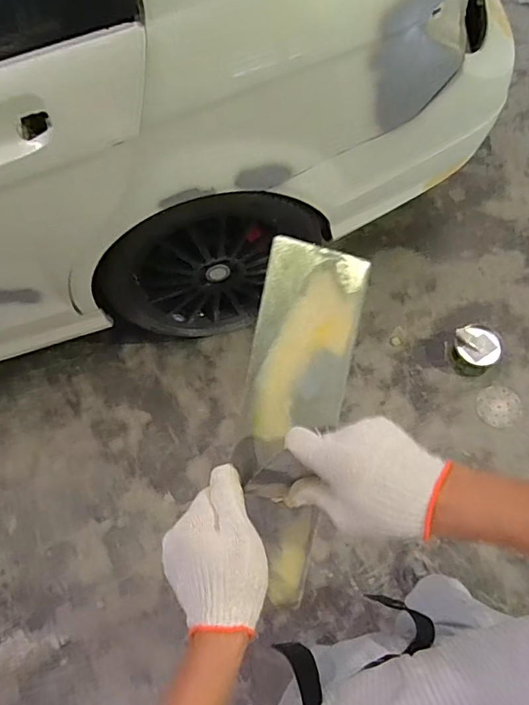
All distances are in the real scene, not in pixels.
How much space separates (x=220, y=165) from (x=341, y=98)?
1.009 ft

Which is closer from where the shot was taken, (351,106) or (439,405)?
(351,106)

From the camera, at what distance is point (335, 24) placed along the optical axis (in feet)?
3.446

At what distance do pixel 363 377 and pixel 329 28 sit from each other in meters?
0.954

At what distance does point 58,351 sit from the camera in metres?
1.716

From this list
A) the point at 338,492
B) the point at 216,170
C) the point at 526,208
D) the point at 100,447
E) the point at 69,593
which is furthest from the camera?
the point at 526,208

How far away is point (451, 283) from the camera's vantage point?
5.437 ft

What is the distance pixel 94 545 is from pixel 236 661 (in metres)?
1.251

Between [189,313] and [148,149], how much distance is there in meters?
0.580

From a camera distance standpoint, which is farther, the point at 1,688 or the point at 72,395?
the point at 72,395

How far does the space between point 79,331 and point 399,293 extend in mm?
1061

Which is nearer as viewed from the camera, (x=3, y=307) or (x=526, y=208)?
(x=3, y=307)

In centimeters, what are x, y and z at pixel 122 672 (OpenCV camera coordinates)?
(-39.3, 89.1, 130.2)

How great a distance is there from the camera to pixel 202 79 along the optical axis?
116.1cm

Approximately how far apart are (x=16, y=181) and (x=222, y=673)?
3.347 feet

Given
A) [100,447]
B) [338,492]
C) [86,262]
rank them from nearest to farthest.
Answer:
[338,492] < [86,262] < [100,447]

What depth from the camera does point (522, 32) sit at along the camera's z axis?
2079 millimetres

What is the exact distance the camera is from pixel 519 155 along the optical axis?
73.59 inches

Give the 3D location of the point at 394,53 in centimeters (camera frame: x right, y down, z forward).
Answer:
(28.1, -63.8, 104.6)

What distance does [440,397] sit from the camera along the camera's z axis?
1.499 meters

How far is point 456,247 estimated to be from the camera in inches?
66.82

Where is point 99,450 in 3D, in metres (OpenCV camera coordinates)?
(-0.533, 0.324, 1.565)

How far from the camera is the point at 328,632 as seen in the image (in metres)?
1.271
